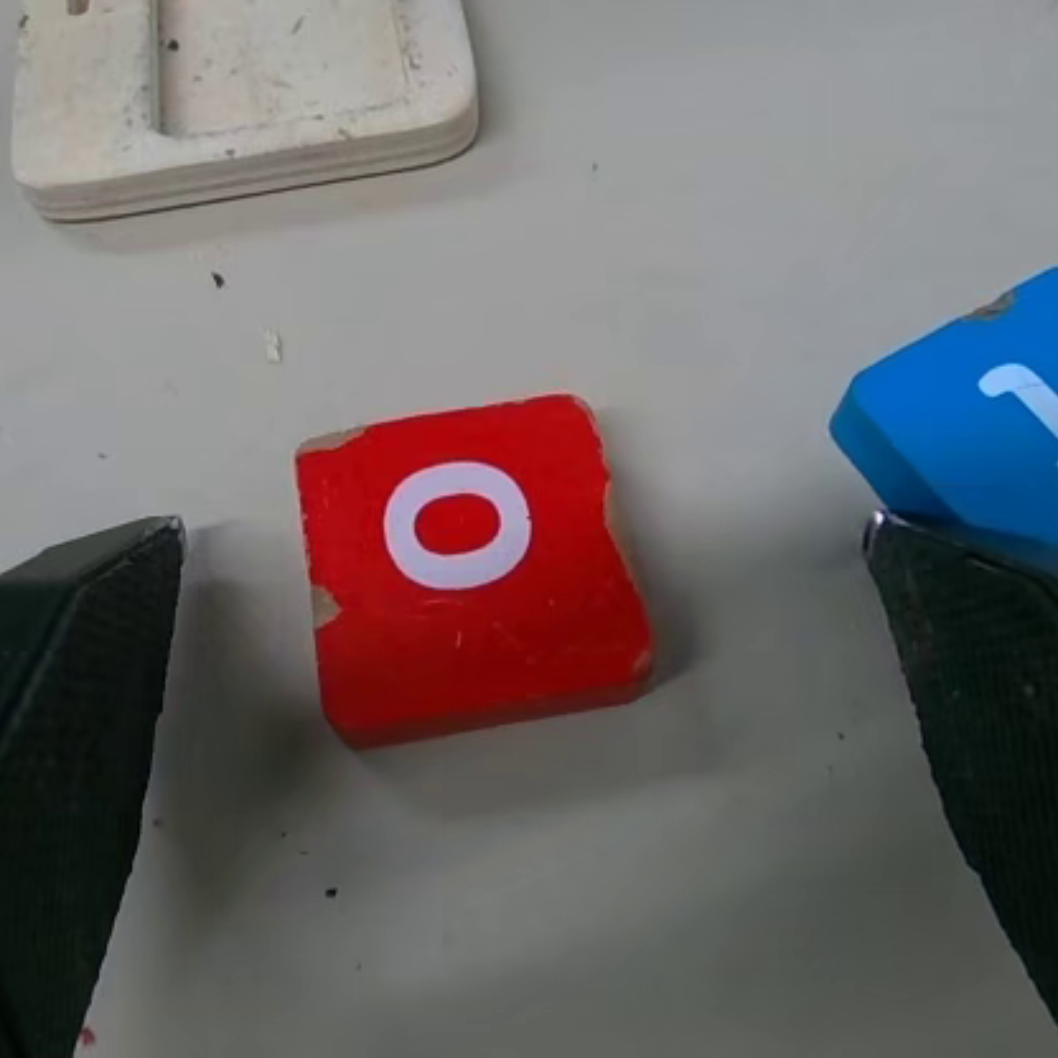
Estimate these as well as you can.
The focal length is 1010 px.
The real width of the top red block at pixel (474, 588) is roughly 0.031 meters.
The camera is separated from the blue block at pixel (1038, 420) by 0.107 meters.
